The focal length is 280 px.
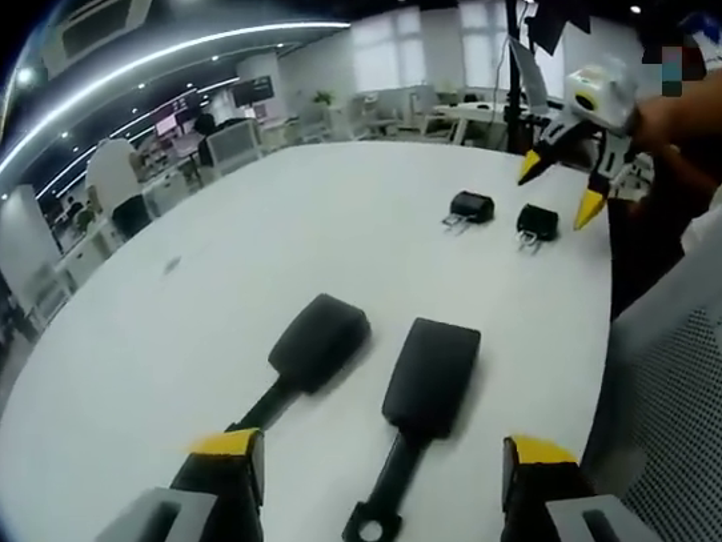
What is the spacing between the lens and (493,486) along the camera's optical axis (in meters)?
0.12

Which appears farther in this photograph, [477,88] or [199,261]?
[477,88]

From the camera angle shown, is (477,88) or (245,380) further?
(477,88)

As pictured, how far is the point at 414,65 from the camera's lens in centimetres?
327.4

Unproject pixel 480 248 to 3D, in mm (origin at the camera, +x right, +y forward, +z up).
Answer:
(133, 299, 28)

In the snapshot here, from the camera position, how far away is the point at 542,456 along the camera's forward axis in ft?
0.23

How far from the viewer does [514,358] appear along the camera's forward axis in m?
0.18

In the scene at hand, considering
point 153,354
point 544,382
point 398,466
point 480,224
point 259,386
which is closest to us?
point 398,466

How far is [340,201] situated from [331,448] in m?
0.38

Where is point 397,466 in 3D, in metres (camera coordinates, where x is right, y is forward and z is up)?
(0.020, 0.137, -0.114)

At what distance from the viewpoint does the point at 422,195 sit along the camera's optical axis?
43.2 centimetres

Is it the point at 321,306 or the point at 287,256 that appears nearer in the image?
the point at 321,306

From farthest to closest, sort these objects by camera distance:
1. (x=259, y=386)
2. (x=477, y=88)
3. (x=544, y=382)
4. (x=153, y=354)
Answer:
(x=477, y=88) → (x=153, y=354) → (x=259, y=386) → (x=544, y=382)

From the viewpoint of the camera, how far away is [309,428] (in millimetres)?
169

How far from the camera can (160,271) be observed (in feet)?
1.34

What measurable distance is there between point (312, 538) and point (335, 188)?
1.671ft

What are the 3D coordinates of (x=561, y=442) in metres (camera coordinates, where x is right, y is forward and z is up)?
(0.129, 0.124, -0.108)

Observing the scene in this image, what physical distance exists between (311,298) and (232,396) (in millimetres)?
121

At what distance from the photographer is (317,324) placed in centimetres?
20.8

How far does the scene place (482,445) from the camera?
0.14 m

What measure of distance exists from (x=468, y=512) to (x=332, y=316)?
0.540 ft

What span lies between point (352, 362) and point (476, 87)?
406.9 centimetres

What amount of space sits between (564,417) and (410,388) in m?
0.11
